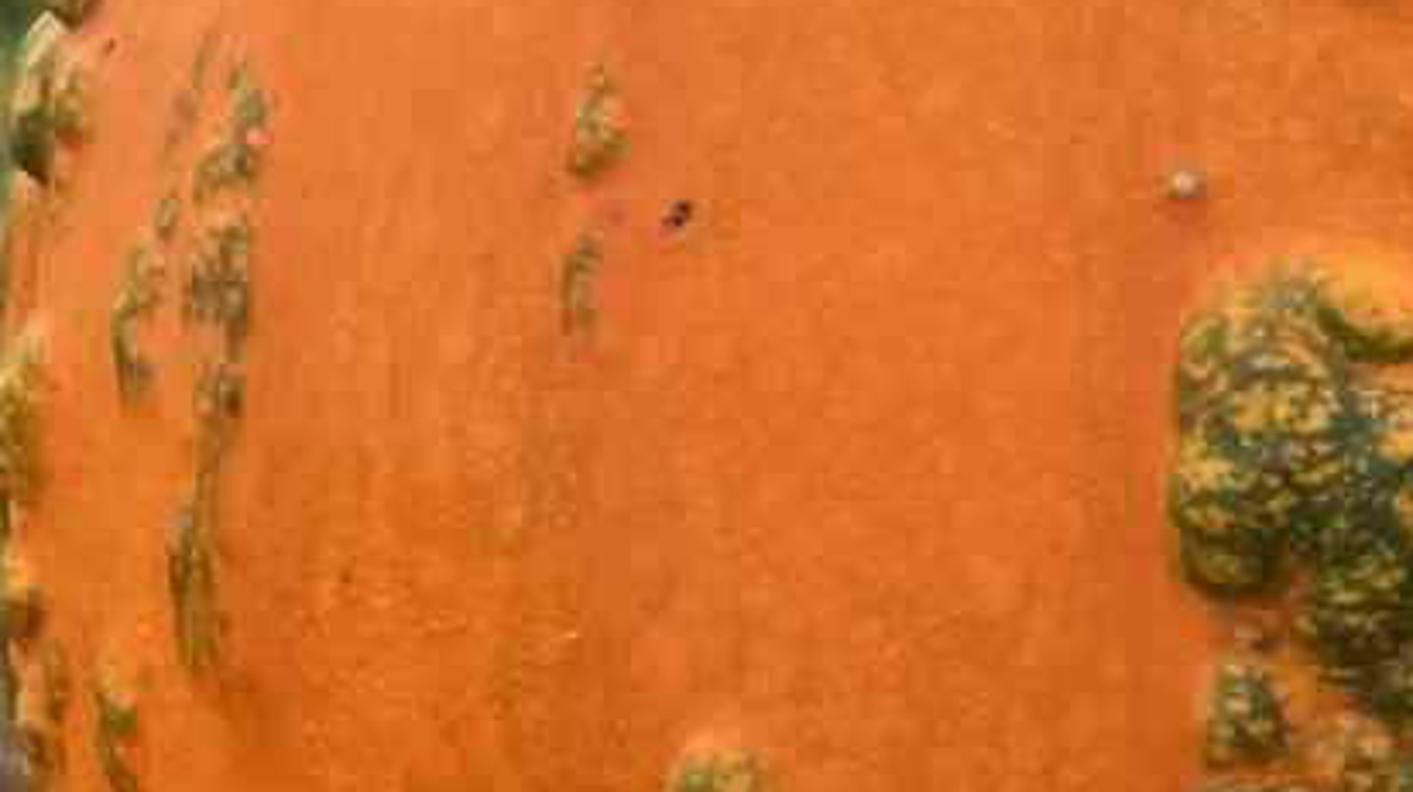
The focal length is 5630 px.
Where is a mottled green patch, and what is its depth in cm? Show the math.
Position in the image: (217, 385)
Opposite edges: (190, 666), (245, 70)
Apparent size = sqrt((245 - 190)^2 + (666 - 70)^2) = 599 px
Actual size: about 4.8 cm
Distance from the camera = focal length * actual size / apparent size = 5630 * 4.8 / 599 = 45.1 cm
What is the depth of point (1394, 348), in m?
0.437
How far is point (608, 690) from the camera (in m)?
0.442
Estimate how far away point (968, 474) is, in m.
0.440
